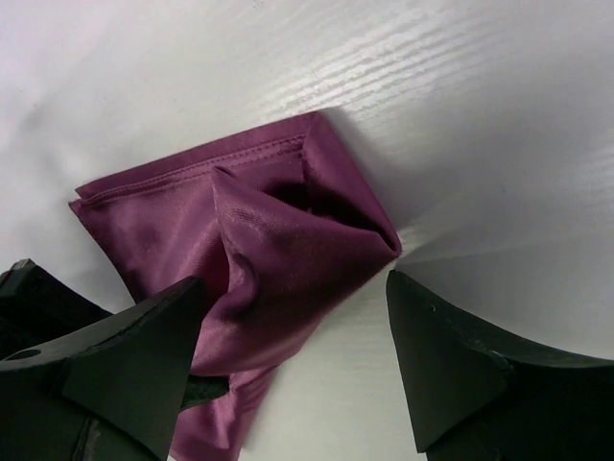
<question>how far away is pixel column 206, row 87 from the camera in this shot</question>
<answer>15.7 centimetres</answer>
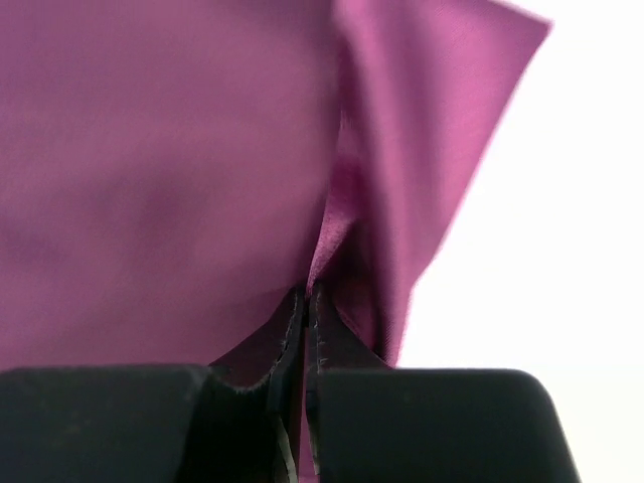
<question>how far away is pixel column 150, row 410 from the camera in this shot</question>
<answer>3.2 centimetres</answer>
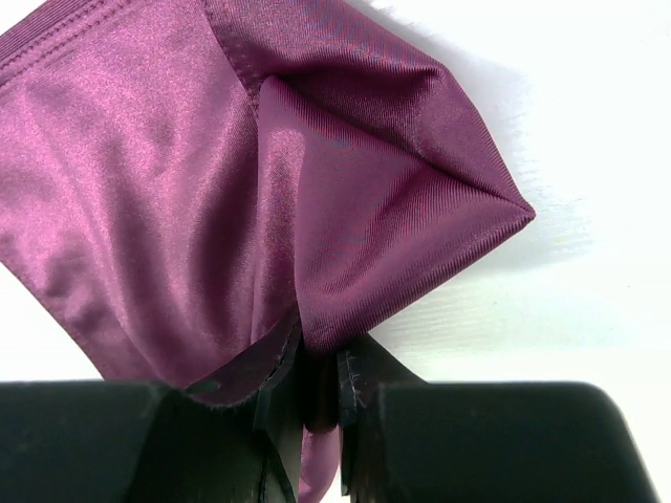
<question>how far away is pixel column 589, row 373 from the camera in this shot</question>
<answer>16.1 centimetres</answer>
